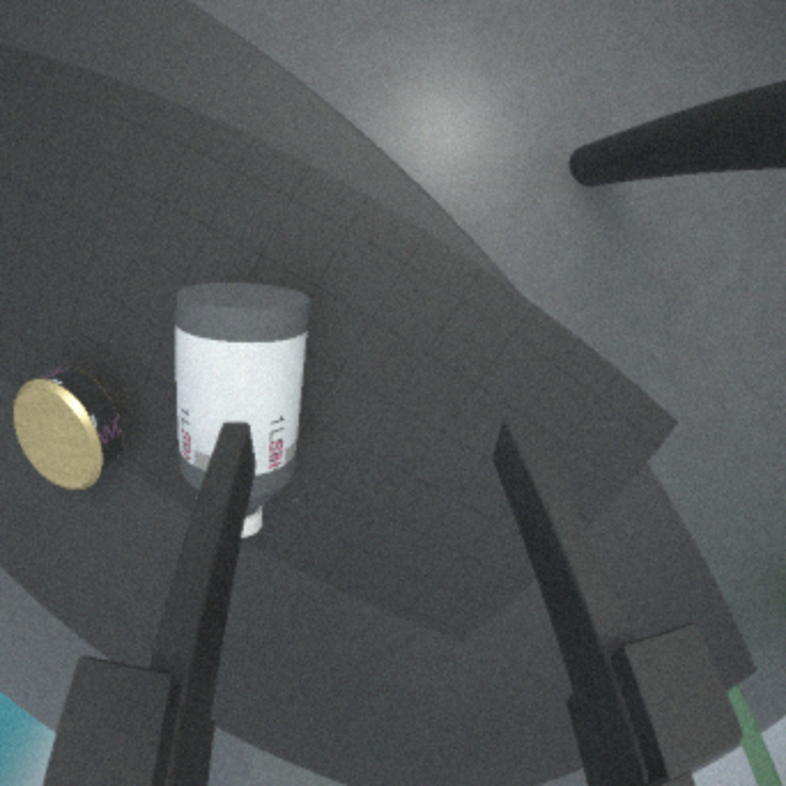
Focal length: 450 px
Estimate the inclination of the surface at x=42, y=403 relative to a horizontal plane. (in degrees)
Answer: 0
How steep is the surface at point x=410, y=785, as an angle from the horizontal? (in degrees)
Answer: 0
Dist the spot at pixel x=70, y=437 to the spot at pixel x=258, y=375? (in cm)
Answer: 16.0
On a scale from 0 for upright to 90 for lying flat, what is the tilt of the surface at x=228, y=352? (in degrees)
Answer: 80
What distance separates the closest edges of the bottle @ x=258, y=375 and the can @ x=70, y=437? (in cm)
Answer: 6.6
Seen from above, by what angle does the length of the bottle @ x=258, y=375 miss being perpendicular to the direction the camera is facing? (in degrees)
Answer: 81
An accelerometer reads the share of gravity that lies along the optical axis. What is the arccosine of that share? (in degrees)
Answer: 21
